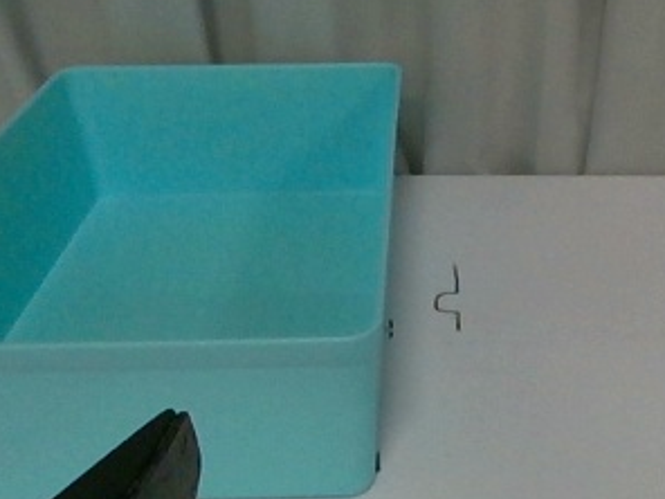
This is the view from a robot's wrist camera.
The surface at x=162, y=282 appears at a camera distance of 23.1 inches.
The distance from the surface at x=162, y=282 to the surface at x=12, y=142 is 4.8 inches.
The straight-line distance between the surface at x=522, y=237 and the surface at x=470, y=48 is 5.3 inches.
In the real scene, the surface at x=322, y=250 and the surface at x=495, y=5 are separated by 7.8 inches, point to point.
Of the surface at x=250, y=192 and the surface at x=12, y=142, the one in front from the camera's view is the surface at x=12, y=142.
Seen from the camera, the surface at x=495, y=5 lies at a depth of 22.7 inches.
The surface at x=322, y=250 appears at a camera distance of 23.6 inches.
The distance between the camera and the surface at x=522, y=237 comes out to 24.2 inches.
